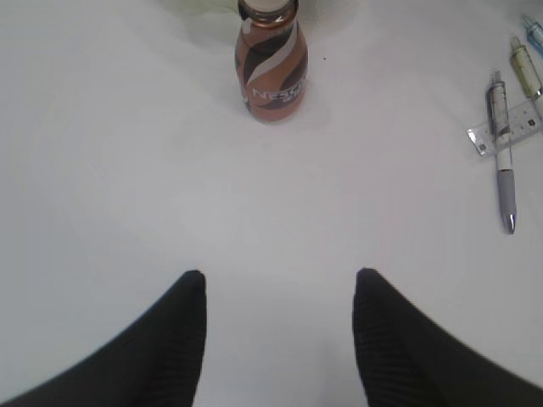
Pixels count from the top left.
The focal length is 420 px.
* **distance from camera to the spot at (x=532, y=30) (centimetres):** 40.0
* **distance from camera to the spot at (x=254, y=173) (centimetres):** 38.3
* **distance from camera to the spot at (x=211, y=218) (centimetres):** 37.6
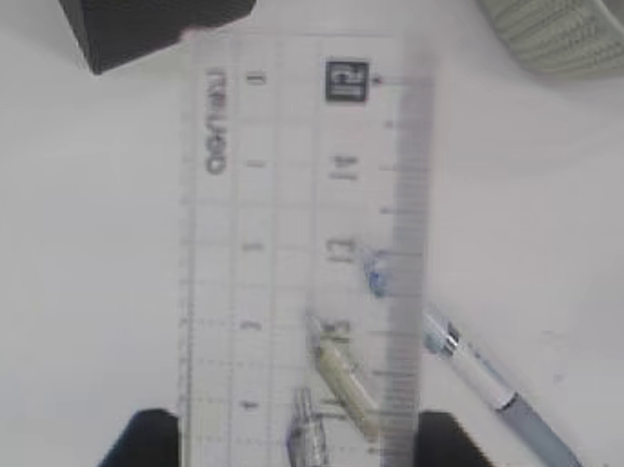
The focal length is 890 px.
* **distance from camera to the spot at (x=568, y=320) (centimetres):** 39.5
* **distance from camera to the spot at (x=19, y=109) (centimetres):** 35.3
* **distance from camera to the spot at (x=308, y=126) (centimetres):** 10.4
